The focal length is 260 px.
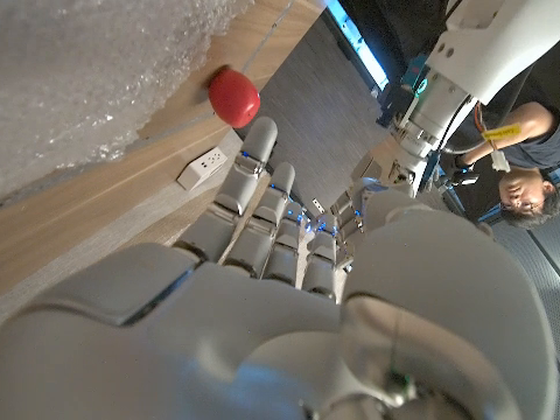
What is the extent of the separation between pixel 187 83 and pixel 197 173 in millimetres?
388

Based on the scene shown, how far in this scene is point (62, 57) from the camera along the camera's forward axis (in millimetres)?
193

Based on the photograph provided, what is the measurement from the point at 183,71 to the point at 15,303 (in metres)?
0.419

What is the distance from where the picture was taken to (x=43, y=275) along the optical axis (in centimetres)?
47.7

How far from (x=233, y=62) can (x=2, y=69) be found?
1.000ft

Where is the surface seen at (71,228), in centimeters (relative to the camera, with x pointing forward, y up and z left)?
(44.4, -2.7, 31.7)

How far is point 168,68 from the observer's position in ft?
0.966

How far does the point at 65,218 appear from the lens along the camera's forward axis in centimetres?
40.1

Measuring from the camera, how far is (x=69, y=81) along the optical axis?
21.3cm

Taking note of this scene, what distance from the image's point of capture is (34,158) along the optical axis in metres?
0.249

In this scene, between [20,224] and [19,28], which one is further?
[20,224]

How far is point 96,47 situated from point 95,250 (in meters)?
0.439

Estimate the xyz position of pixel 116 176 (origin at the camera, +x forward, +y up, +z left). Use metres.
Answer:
(0.424, 0.045, 0.241)

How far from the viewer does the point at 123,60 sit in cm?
23.6

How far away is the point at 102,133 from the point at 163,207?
411 millimetres

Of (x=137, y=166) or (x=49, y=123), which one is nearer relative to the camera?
(x=49, y=123)

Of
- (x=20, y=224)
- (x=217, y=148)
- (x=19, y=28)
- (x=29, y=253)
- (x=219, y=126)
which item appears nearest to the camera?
(x=19, y=28)

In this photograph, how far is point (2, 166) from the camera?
22.9 cm

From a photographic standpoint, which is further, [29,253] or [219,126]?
[219,126]

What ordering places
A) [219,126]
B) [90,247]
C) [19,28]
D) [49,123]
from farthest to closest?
1. [219,126]
2. [90,247]
3. [49,123]
4. [19,28]

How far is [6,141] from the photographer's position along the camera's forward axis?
8.41 inches

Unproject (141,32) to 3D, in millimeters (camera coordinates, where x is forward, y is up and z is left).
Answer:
(228, 131, 108)

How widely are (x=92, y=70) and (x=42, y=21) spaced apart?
5.5cm
